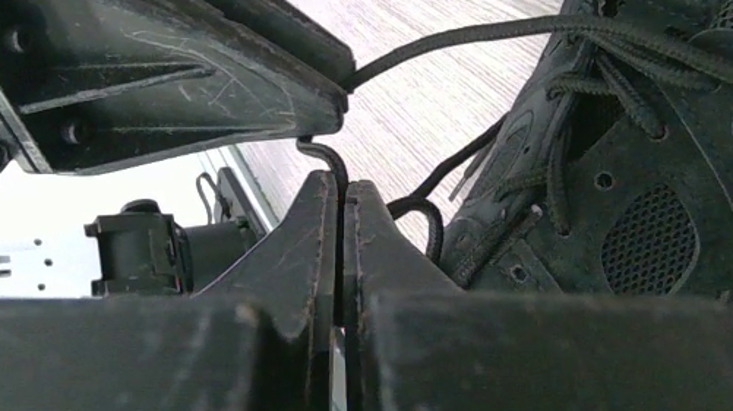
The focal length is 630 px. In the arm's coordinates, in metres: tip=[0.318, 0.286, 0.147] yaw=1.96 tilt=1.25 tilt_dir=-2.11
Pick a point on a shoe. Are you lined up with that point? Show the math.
Shoe: pixel (720, 135)
Going straight down, the gripper lands at: (500, 172)
Error right in the picture ~ 0.054 m
Error up in the picture ~ 0.013 m
Picture right, in the arm's axes = (cos(yaw), sin(yaw)) = (cos(1.96), sin(1.96)) = (-0.379, 0.925)
Picture up, in the arm's axes = (-sin(yaw), cos(yaw)) = (-0.925, -0.379)
Move = error right * picture right + error up * picture up = 0.054 * (-0.379, 0.925) + 0.013 * (-0.925, -0.379) = (-0.032, 0.045) m
Target = tip + move = (0.318, 0.286) + (-0.032, 0.045) = (0.286, 0.331) m
Distance to move = sqrt((-0.032)**2 + 0.045**2) = 0.055 m
Lined up (within 0.02 m)? 0.055 >= 0.02, so no
